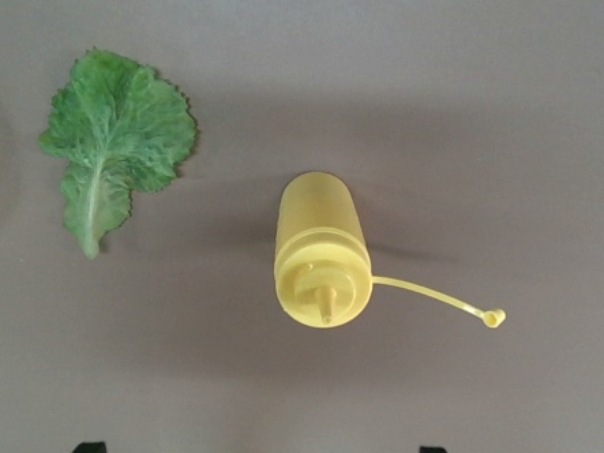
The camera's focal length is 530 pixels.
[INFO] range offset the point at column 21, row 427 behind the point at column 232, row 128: 11.2 cm.
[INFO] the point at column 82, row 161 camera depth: 45.7 cm.
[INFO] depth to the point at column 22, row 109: 45.8 cm.
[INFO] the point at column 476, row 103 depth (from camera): 45.7 cm.
